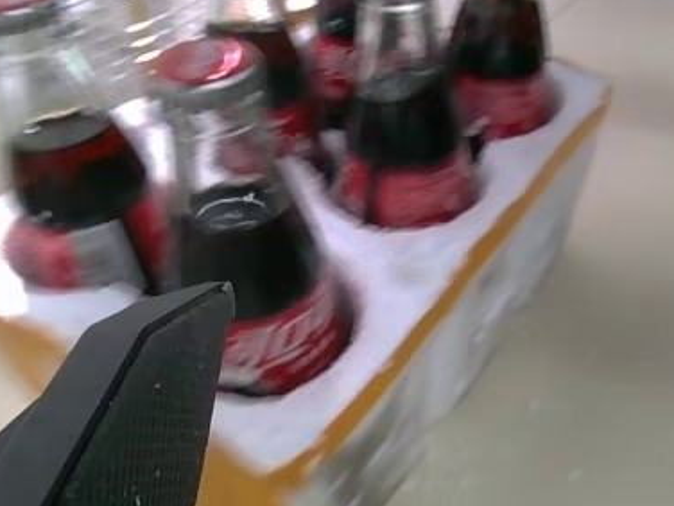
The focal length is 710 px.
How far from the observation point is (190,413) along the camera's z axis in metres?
0.086

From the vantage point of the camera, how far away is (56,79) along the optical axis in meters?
0.231

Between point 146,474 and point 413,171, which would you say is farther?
point 413,171

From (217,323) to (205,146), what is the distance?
0.315 feet

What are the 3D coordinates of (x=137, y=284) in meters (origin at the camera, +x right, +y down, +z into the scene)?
(-0.068, 0.011, 0.254)

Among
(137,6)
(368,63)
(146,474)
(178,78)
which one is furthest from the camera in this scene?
(137,6)

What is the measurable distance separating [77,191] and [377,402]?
11.8 cm

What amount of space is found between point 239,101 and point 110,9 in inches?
11.73

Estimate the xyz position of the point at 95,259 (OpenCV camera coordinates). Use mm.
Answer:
(-80, 2, 247)

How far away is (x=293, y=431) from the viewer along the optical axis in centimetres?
19.7

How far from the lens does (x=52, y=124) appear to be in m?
0.236

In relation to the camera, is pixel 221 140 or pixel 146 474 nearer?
pixel 146 474

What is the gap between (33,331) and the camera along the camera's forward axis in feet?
0.772

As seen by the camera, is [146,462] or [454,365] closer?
[146,462]

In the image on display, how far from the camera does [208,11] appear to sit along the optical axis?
281 millimetres

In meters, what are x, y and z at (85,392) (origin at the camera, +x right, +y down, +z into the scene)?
(-0.024, 0.013, 0.070)

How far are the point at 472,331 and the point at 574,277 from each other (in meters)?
0.114

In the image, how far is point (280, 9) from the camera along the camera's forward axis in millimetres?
292

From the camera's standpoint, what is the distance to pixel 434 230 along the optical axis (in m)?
0.256

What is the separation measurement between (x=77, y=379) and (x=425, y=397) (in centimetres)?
20.1

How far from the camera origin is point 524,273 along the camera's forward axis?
1.039 feet

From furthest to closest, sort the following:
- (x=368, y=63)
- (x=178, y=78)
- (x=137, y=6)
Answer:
(x=137, y=6) → (x=368, y=63) → (x=178, y=78)

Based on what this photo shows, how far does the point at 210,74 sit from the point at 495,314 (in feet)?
0.570
